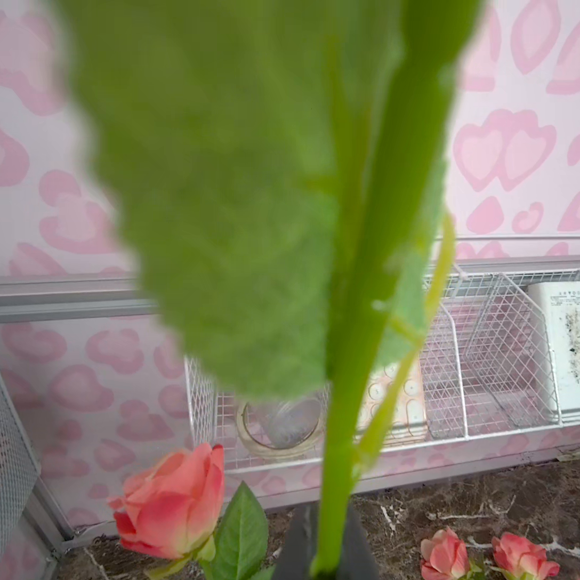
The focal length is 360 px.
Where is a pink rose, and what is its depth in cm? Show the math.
Pixel: (167, 499)
Opposite edges: (155, 465), (206, 559)
Apparent size = sqrt((206 - 155)**2 + (559 - 465)**2) = 107 px
Physical size ~ 5.8 cm
Depth = focal length * physical size / apparent size = 360 * 5.8 / 107 = 19.5 cm
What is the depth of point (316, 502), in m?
0.548
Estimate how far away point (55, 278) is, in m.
0.337
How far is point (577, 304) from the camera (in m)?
0.398
